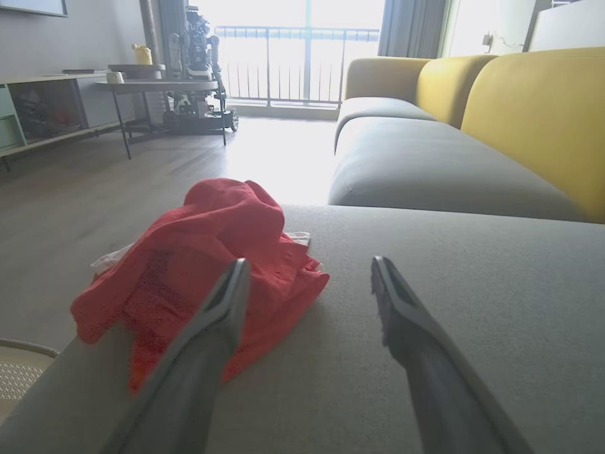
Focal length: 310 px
When pixel <203, 195> and pixel <528, 410> are compared by distance to the camera, the closer is pixel <528, 410>.
The camera is separated from pixel <14, 133> by 158.4 centimeters.
Between pixel <60, 429> and pixel <528, 410>, the distance is 33.7 centimeters.
